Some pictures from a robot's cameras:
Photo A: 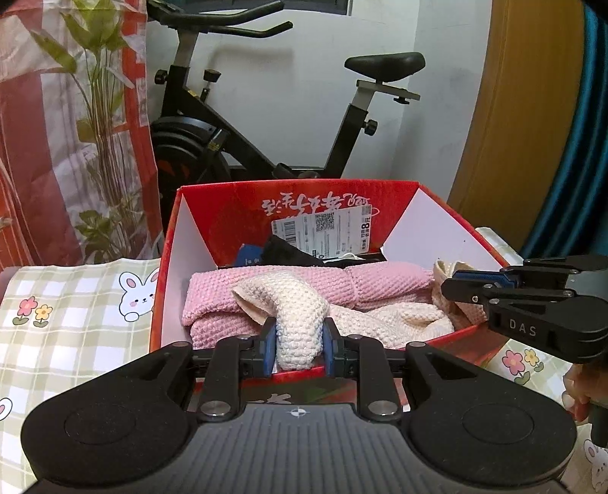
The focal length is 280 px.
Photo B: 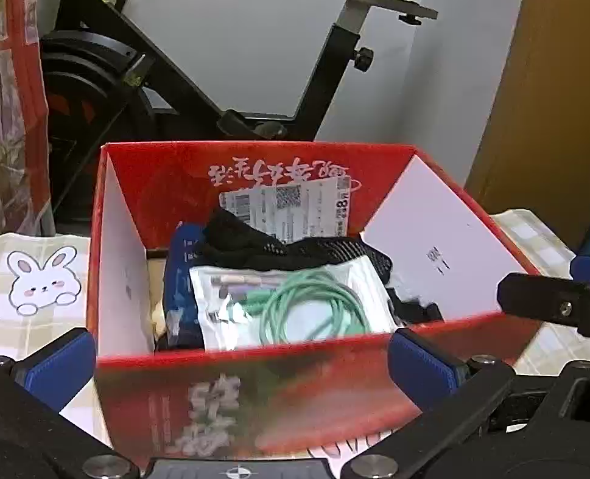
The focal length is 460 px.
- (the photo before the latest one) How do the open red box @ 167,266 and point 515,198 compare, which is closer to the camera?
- The open red box @ 167,266
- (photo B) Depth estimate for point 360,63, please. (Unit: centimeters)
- Approximately 93.3 cm
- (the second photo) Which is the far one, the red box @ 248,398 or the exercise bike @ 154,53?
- The exercise bike
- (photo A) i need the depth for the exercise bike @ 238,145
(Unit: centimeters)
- Approximately 87.2 cm
